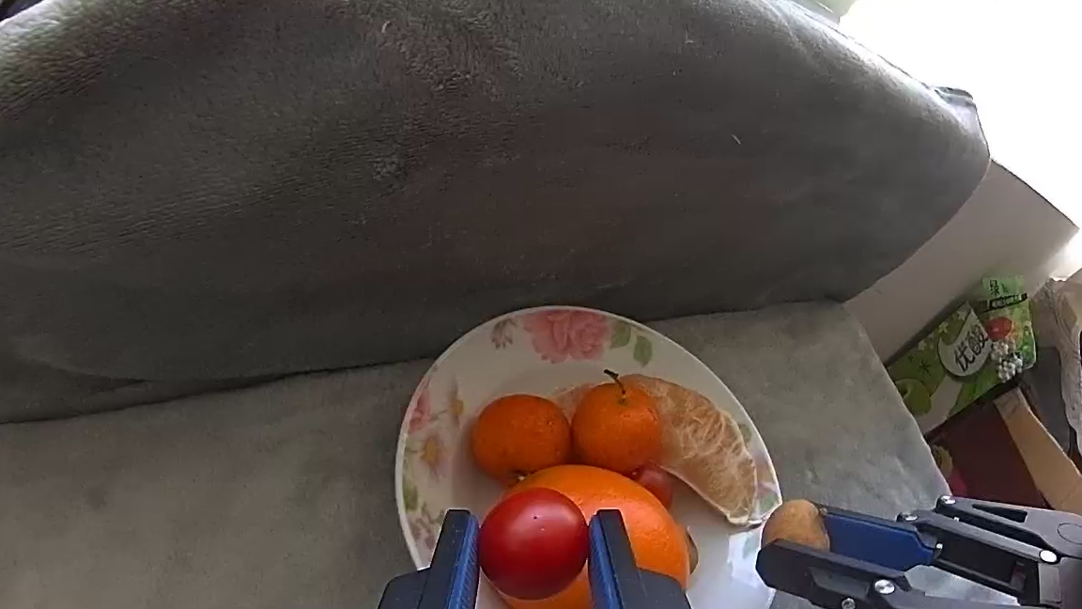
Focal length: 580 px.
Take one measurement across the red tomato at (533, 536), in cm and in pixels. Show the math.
Real size ≈ 2.3 cm
Edges: (533, 488), (533, 599)
Size in pixels = 599 - 488 = 111 px
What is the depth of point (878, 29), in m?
0.370
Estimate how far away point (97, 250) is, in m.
0.127
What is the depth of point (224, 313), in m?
0.186
